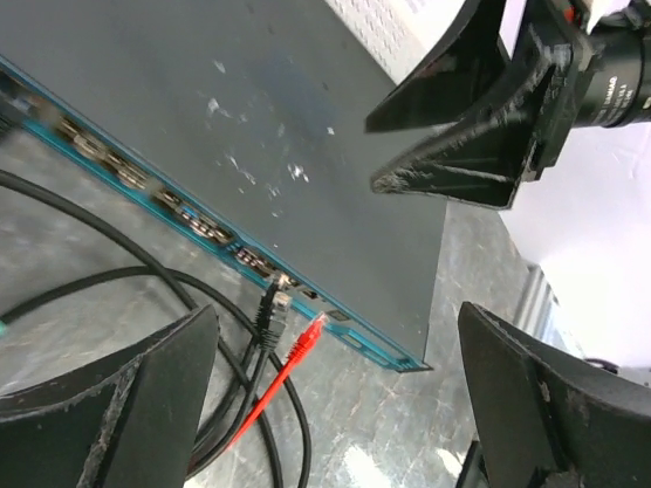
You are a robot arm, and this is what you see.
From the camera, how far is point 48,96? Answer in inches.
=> I'd say 10.0 inches.
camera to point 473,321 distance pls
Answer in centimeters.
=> Approximately 13.1 centimeters.
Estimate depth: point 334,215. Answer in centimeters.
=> 38.9 centimeters or so.
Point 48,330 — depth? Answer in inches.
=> Close to 10.2 inches.
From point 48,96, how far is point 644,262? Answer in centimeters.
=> Close to 79.9 centimeters.
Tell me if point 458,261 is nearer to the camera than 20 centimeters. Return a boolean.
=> false
